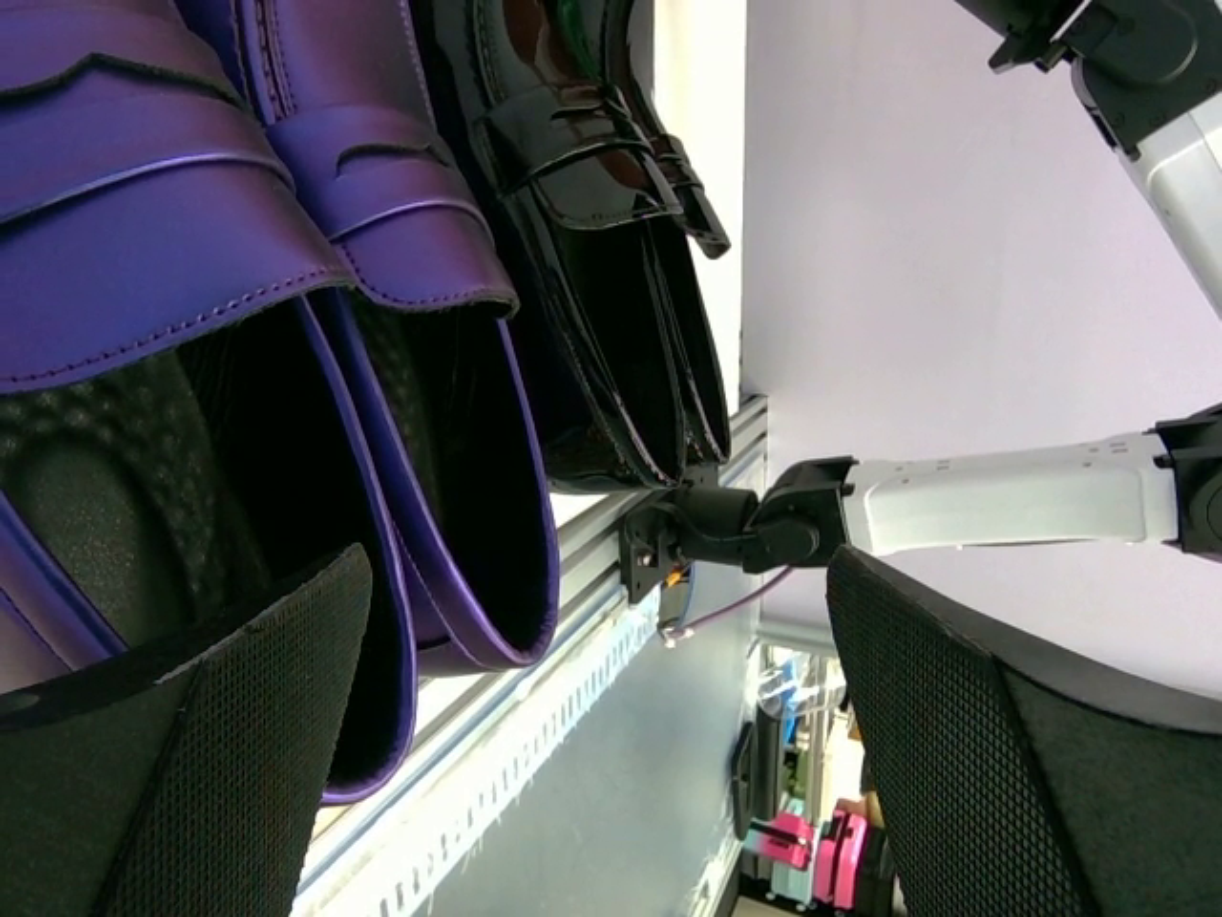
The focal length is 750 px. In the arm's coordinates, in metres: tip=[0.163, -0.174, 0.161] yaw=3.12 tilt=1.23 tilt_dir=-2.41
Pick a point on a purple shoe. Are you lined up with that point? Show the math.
Purple shoe: at (329, 67)
Going straight down, the gripper lands at: (208, 497)
Error right in the picture ≈ 0.028 m
Error up in the picture ≈ 0.111 m
Picture right, in the arm's axes = (cos(yaw), sin(yaw)) = (cos(3.12), sin(3.12)) = (-1.000, 0.022)
Picture up, in the arm's axes = (-sin(yaw), cos(yaw)) = (-0.022, -1.000)
Move = error right * picture right + error up * picture up = 0.028 * (-1.000, 0.022) + 0.111 * (-0.022, -1.000) = (-0.030, -0.110) m
Target = tip + move = (0.163, -0.174) + (-0.030, -0.110) = (0.133, -0.284) m
Length of the move = sqrt((-0.030)^2 + (-0.110)^2) = 0.114 m
Lined up (within 0.02 m)? 0.114 >= 0.02, so no
